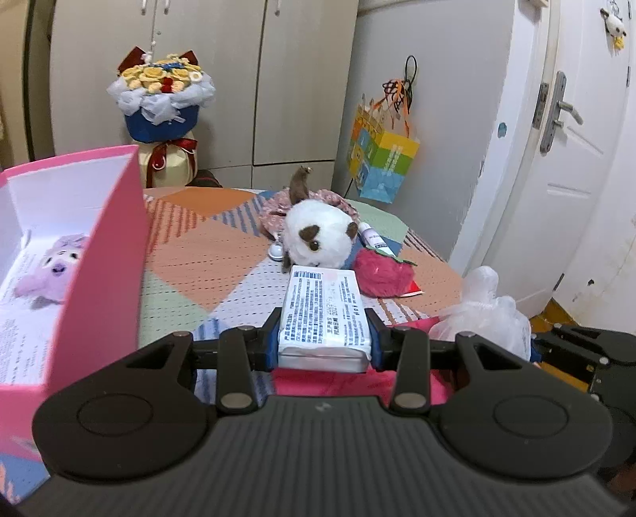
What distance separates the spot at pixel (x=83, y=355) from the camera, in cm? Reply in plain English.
It's about 9.8 centimetres away.
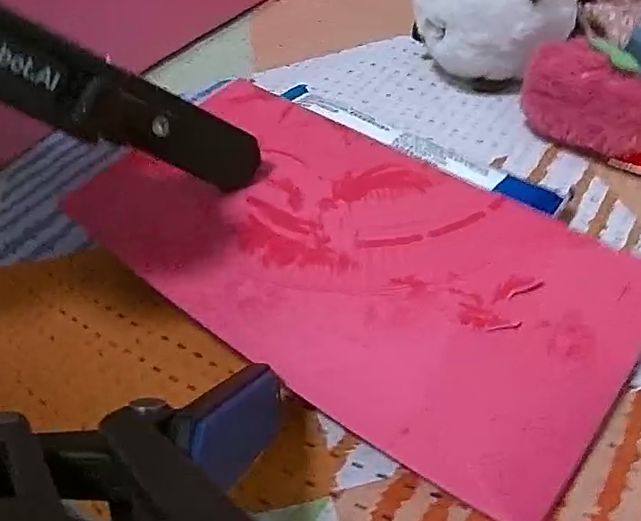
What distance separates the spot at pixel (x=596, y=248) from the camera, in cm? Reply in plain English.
It's about 17.8 centimetres away.
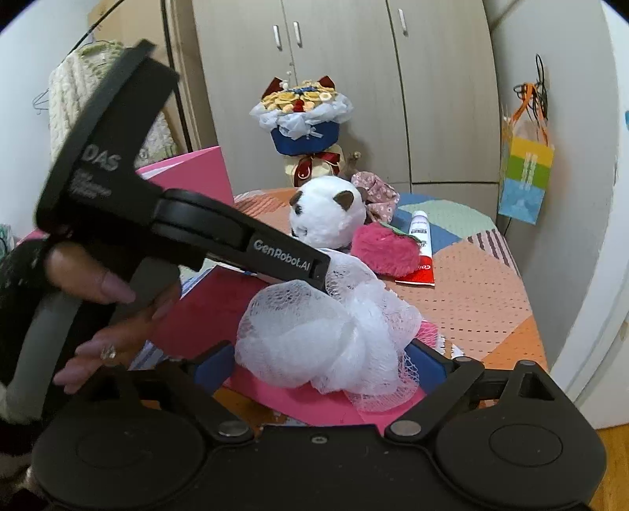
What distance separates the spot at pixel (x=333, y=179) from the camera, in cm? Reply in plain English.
It's about 27.3 centimetres away.
